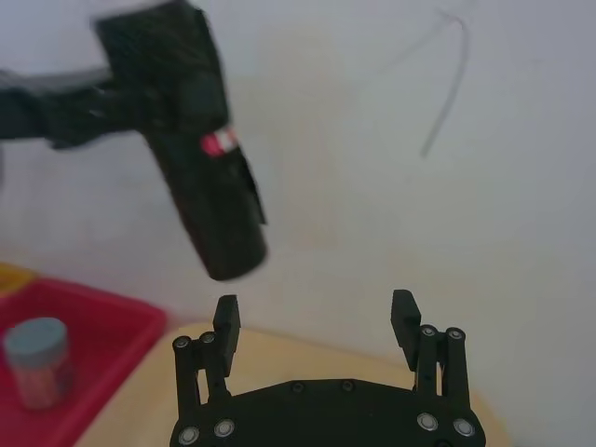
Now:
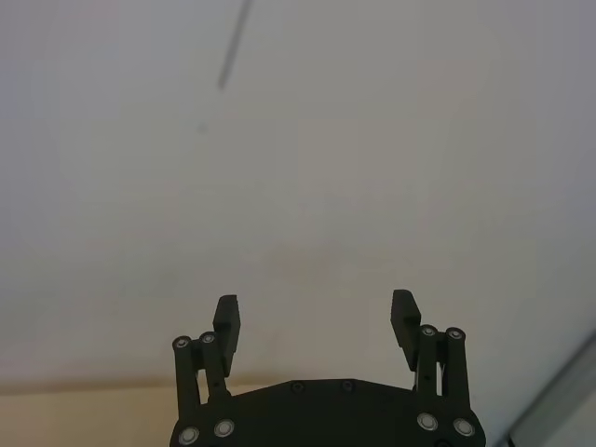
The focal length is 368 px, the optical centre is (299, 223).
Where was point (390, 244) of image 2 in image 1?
[532, 266]
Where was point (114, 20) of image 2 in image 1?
[374, 120]
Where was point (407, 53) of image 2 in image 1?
[547, 135]
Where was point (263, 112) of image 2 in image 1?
[447, 168]
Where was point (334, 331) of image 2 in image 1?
[480, 336]
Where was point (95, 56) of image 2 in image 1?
[360, 136]
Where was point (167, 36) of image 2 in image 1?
[399, 127]
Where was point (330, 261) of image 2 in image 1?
[482, 273]
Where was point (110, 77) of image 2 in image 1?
[365, 147]
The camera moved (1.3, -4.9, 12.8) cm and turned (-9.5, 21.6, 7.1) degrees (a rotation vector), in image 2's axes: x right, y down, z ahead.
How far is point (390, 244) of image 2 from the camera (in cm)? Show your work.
Same point in image 1: (532, 266)
Lens distortion: small
Corrected for the turn = (532, 266) rotated by (9.5, -21.6, -7.1) degrees = (368, 185)
Parallax in y = 185 - 244 = -59 px
Pixels from centre = 185 - 223 = -38 px
Depth = (focal length * move down - pixels from centre * move ahead) / parallax = (368 * (-4.9) - (-38) * 12.8) / (-59) = (-1803.2 - (-486.4)) / (-59) = -1316.8 / (-59) = 22.3 cm
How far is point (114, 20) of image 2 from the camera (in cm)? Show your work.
Same point in image 1: (374, 120)
Lens distortion: small
Corrected for the turn = (374, 120) rotated by (9.5, -21.6, -7.1) degrees = (216, 49)
Parallax in x = 216 - 114 = 102 px
Pixels from centre = 216 - 299 = -83 px
Depth = (focal length * move right - pixels from centre * move ahead) / parallax = (368 * 1.3 - (-83) * 12.8) / 102 = (478.4 - (-1062.4)) / 102 = 1540.8 / 102 = 15.1 cm
